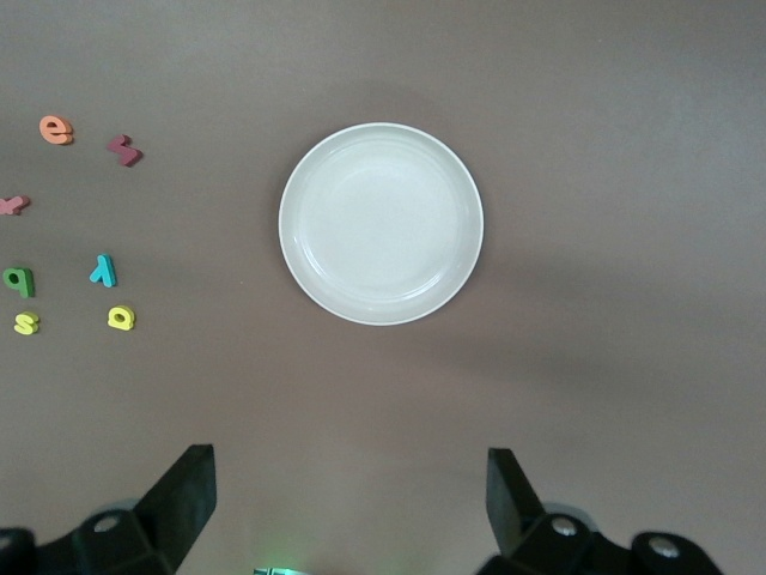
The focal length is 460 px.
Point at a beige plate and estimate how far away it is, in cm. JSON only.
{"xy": [381, 223], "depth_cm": 46.8}
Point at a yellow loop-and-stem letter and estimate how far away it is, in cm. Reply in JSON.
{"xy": [121, 316], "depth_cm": 51.3}
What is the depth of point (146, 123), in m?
0.448
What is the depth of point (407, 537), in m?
0.603
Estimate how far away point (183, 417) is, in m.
0.554
